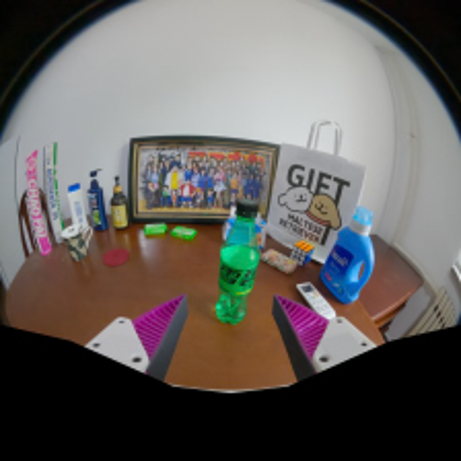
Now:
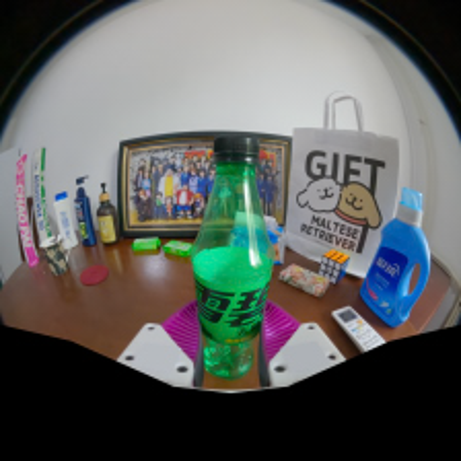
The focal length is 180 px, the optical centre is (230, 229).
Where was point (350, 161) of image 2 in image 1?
[323, 177]
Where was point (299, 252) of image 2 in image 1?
[276, 239]
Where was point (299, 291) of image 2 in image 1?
[274, 269]
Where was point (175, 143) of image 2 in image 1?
[181, 143]
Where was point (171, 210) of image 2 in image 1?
[176, 201]
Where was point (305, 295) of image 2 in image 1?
[278, 272]
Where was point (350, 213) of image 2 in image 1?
[318, 215]
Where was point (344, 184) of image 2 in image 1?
[316, 193]
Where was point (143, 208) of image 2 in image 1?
[151, 198]
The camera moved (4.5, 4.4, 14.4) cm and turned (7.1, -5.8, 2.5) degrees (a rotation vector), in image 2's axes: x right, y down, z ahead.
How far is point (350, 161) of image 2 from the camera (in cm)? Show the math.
Same point in image 1: (323, 177)
Lens distortion: too large to triangulate
Depth: about 32.3 cm
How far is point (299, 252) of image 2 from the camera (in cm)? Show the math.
Same point in image 1: (276, 239)
Lens distortion: small
Corrected for the turn = (276, 239) rotated by (-7.1, 5.8, -2.5) degrees = (298, 260)
Disparity in y = 260 - 252 = 8 px, too small to triangulate
Depth: about 48.7 cm
